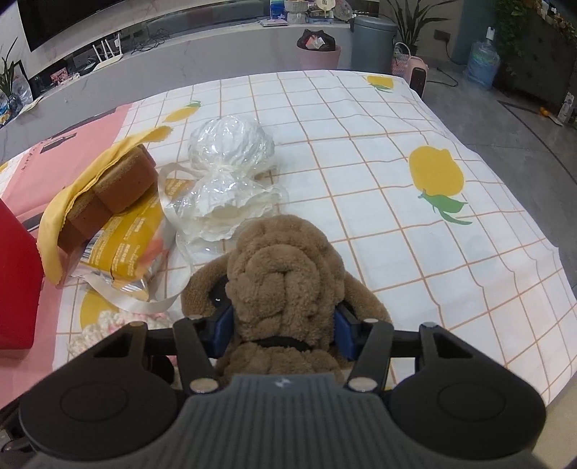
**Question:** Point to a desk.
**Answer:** (397,162)

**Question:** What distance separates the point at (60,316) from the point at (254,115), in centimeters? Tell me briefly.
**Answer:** Somewhere around 31.3 centimetres.

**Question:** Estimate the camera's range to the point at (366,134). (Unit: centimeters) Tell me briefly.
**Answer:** Roughly 28.3 centimetres from the viewpoint.

